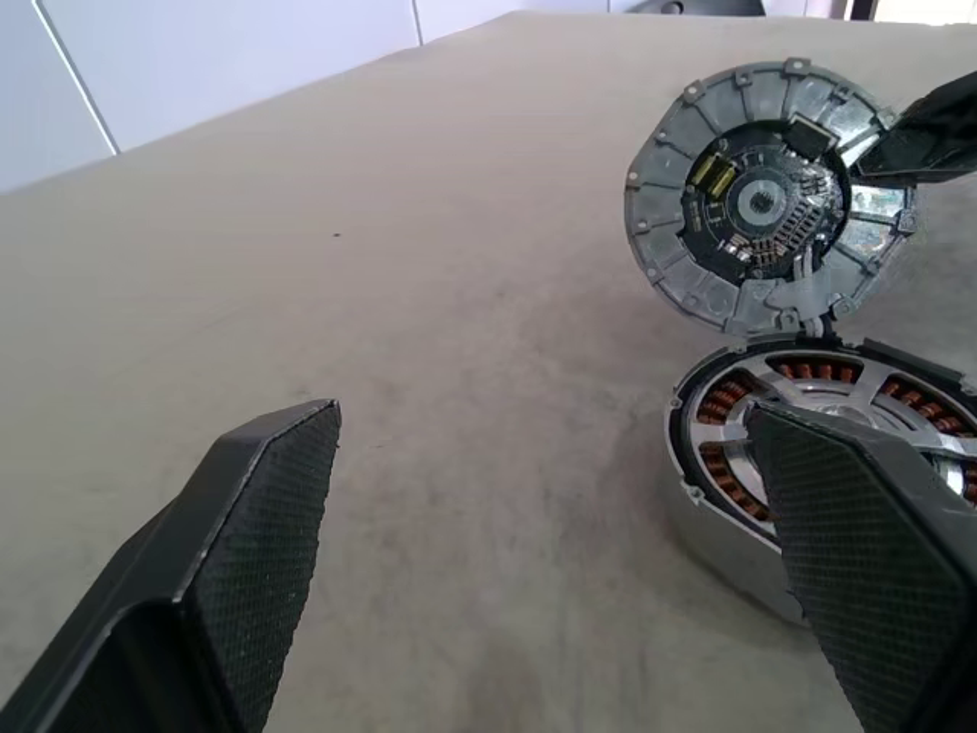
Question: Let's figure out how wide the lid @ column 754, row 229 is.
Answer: About 8 cm, judging by the image.

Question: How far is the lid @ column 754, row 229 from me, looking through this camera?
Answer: I'd estimate 18 cm.

